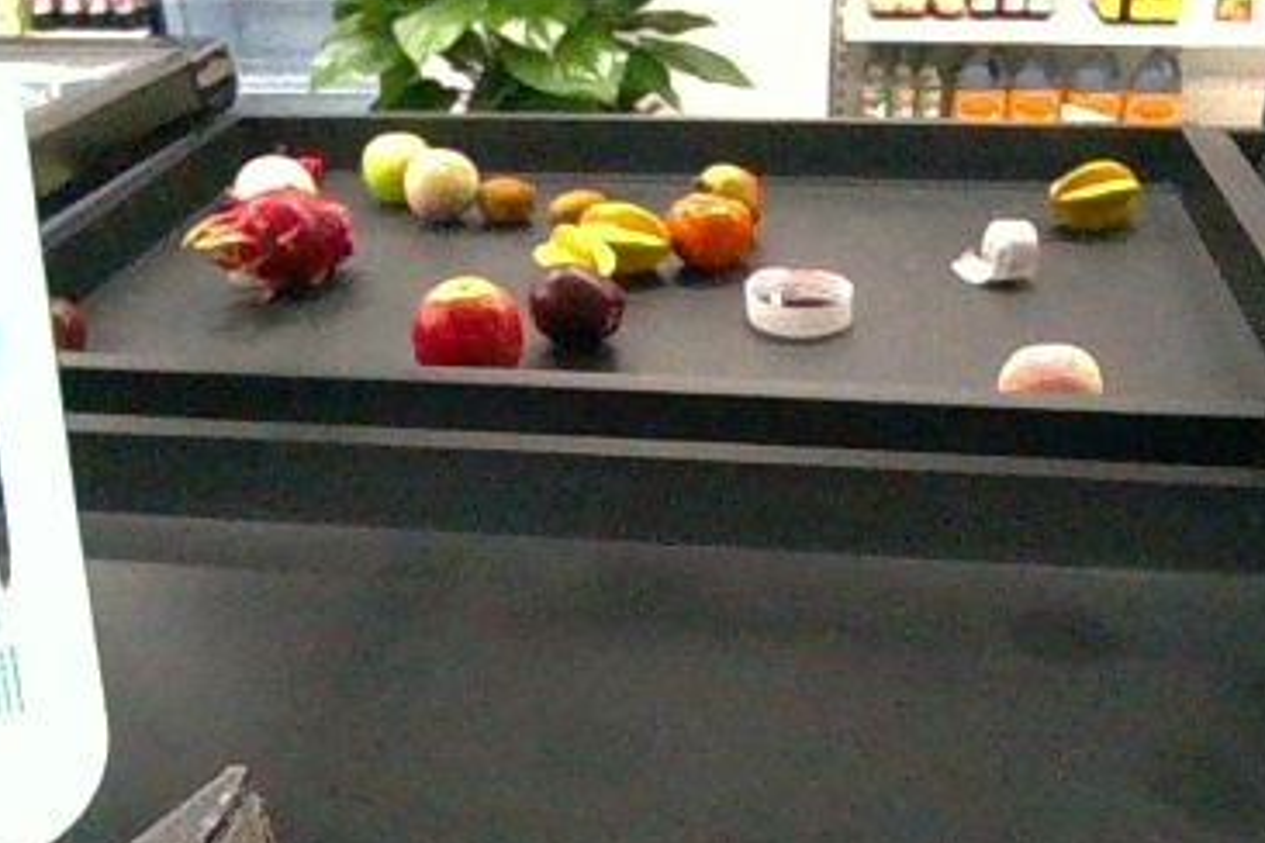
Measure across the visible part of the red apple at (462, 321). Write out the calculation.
True size ≈ 8.9 cm
Edge pixels: (413, 321), (520, 321)
Apparent size = 520 - 413 = 107 px
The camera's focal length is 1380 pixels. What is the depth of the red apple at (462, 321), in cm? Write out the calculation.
Depth = focal length · true size / apparent size = 1380 · 8.9 / 107 = 114.8 cm
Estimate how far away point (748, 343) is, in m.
1.234
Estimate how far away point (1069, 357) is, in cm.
108.6
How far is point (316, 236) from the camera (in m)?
1.322
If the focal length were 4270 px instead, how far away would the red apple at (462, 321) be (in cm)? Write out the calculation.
Depth = focal length · true size / apparent size = 4270 · 8.9 / 107 = 355.2 cm
